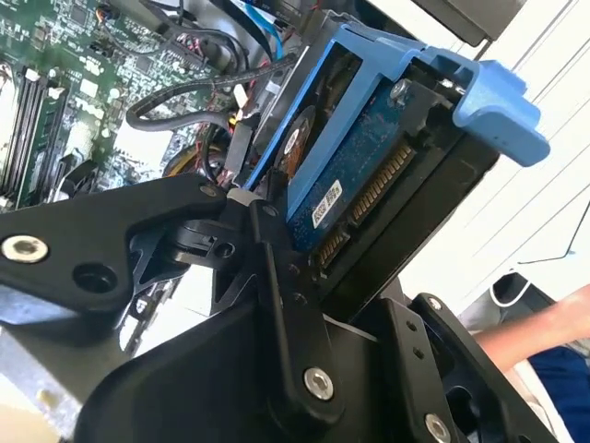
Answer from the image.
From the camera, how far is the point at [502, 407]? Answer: Roughly 88 mm
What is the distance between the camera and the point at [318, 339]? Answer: Roughly 75 mm
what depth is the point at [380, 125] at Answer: Roughly 103 mm
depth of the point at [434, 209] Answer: Roughly 90 mm
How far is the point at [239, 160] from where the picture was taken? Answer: Roughly 159 mm
